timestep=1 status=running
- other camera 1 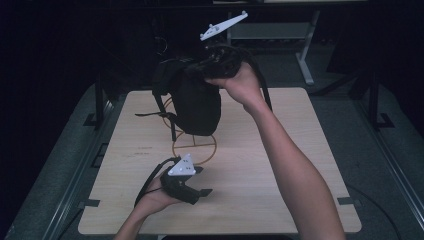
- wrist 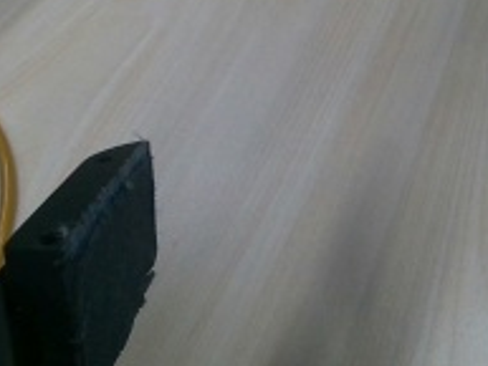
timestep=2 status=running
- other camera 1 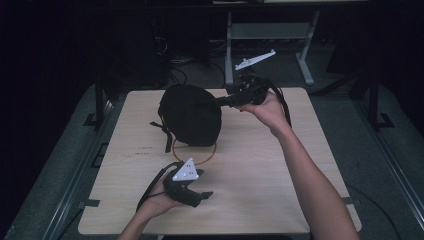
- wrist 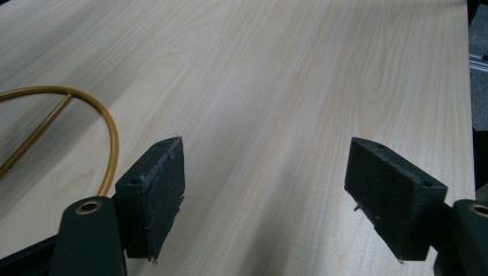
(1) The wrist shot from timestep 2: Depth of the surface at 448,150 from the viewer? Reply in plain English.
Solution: Depth: 17.4 centimeters.
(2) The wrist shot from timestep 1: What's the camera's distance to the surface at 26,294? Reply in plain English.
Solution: The depth is 7.4 centimeters.
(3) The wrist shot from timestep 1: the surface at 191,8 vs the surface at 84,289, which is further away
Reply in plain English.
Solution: The farther one is the surface at 191,8.
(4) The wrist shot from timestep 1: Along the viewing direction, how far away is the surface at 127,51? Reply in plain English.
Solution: 23.4 centimeters from the camera.
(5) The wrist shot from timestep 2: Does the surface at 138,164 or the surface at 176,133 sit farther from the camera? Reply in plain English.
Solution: That would be the surface at 176,133.
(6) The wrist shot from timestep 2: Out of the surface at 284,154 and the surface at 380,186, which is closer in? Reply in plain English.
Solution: That would be the surface at 380,186.
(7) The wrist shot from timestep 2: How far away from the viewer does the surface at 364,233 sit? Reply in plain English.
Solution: 14.7 centimeters from the camera.
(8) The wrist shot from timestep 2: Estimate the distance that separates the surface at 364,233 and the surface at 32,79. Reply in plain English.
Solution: It comes to 29.1 centimeters.
